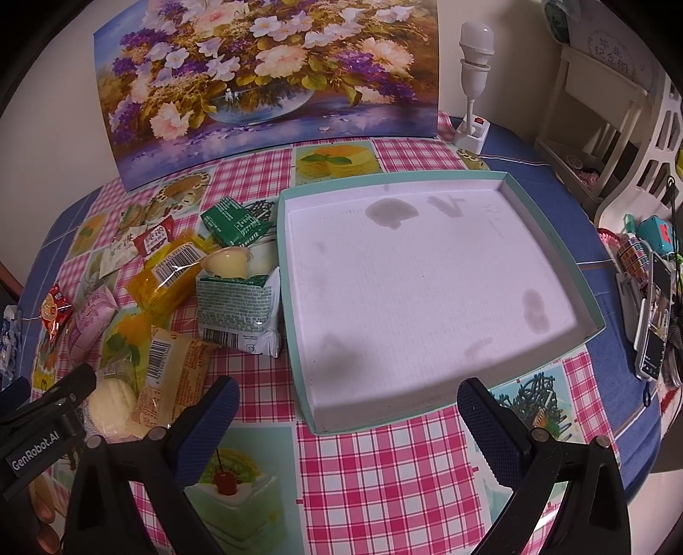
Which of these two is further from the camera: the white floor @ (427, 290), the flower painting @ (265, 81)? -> The flower painting.
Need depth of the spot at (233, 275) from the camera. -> Roughly 20.8 cm.
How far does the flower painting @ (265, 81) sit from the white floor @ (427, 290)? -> Roughly 37.0 cm.
